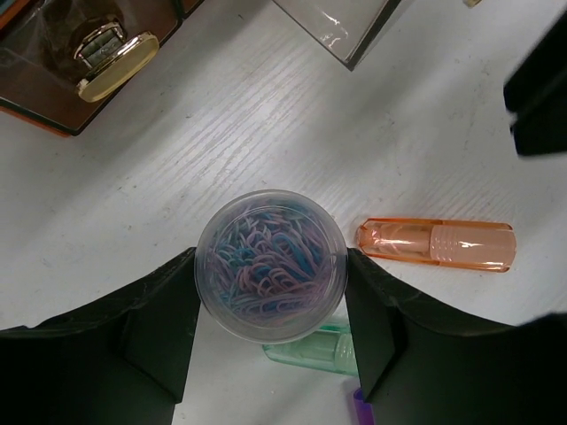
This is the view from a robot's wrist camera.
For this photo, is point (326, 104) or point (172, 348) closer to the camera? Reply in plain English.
point (172, 348)
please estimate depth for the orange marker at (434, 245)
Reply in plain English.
That's 0.179 m.
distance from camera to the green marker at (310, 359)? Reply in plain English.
Somewhere near 0.178 m.
